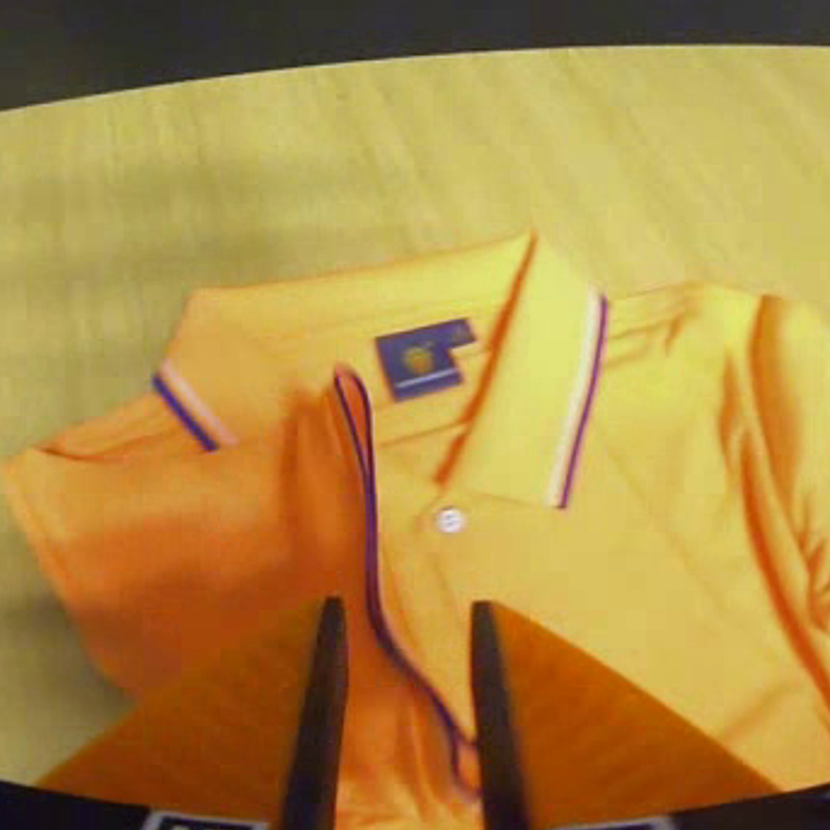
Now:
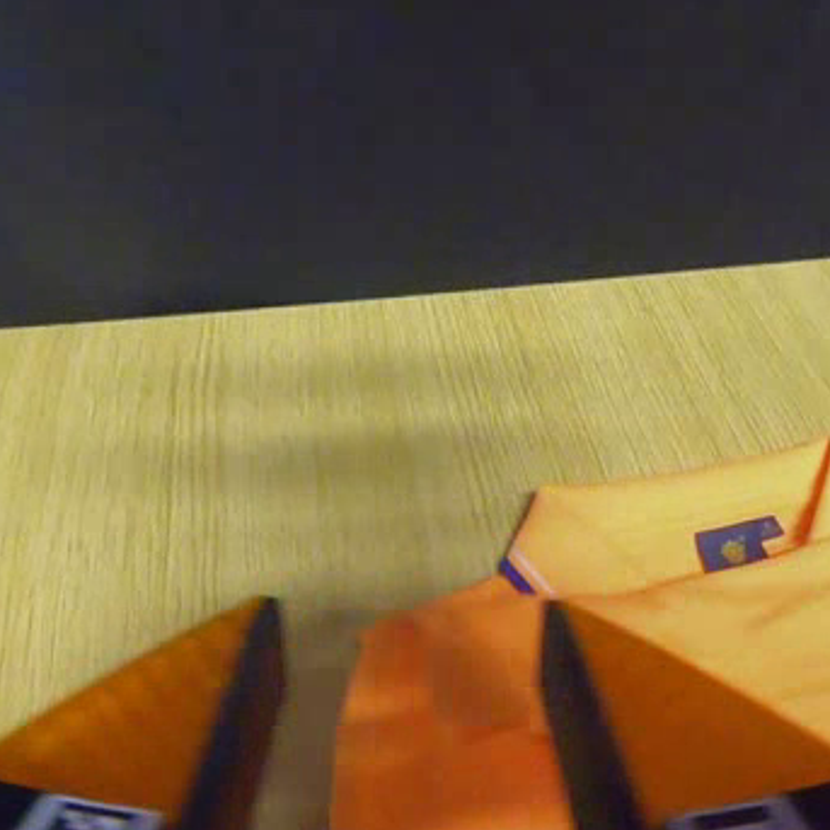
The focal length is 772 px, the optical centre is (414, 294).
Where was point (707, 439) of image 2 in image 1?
[396, 232]
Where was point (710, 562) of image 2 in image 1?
[392, 372]
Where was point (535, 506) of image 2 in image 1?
[188, 312]
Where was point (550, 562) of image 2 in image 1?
[204, 376]
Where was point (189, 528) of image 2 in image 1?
out of view
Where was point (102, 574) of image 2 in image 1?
out of view
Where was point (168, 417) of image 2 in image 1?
out of view
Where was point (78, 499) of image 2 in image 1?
out of view
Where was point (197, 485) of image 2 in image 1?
out of view
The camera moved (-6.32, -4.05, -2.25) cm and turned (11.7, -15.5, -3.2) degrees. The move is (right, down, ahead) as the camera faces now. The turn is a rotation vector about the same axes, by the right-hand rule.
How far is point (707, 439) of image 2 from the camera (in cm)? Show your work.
Match in image 1: (396, 232)
Lens distortion: too large to triangulate
Depth ≈ 36.7 cm
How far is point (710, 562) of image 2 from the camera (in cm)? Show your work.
Match in image 1: (392, 372)
Lens distortion: too large to triangulate
Depth ≈ 30.7 cm
